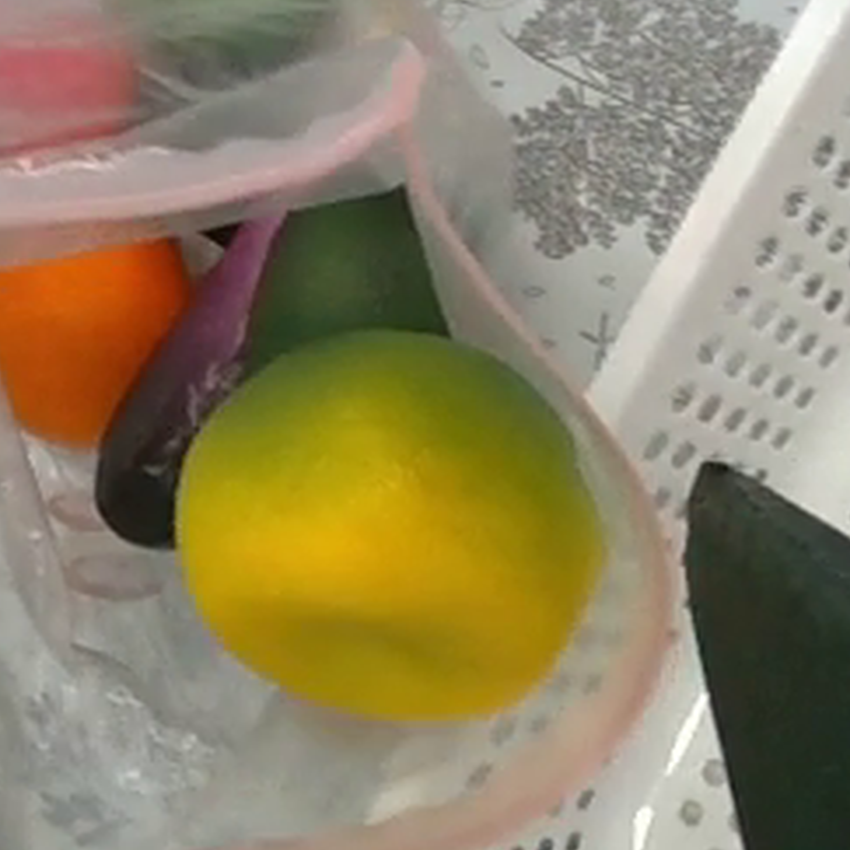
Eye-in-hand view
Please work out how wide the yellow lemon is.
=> About 7.1 cm.
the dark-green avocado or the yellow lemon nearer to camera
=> The yellow lemon.
